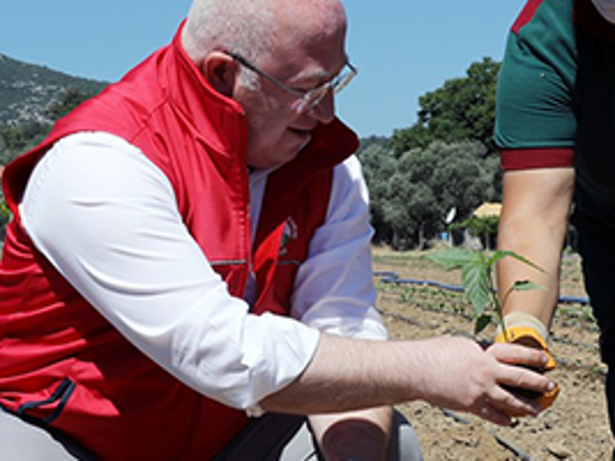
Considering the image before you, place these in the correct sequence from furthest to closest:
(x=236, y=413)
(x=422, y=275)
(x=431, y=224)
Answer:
(x=431, y=224) > (x=422, y=275) > (x=236, y=413)

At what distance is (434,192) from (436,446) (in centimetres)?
4036

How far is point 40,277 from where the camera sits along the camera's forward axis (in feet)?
7.87

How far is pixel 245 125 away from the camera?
7.72 feet

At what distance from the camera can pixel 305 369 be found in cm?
216

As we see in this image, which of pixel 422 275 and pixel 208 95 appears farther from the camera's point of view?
pixel 422 275

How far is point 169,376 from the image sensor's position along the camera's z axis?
95.7 inches

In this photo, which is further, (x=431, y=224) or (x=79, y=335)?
(x=431, y=224)

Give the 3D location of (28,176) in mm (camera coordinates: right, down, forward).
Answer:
(-464, -89, 2390)

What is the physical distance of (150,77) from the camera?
243 centimetres

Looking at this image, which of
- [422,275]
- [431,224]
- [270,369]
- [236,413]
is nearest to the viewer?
[270,369]

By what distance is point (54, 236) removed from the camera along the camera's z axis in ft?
7.38

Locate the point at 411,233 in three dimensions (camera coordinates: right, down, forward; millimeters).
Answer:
(3491, 122, 47498)

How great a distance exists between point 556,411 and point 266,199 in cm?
479

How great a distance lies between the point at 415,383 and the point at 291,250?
0.47m

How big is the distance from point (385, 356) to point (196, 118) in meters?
0.50

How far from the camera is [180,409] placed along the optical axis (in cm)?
248

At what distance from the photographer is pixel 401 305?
15.4 m

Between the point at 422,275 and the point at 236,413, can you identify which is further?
the point at 422,275

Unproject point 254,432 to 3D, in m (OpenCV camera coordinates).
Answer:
(-0.10, 0.38, 2.68)

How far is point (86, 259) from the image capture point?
221cm

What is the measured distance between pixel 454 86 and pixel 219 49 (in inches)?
2293

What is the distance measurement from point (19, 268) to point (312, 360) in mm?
581
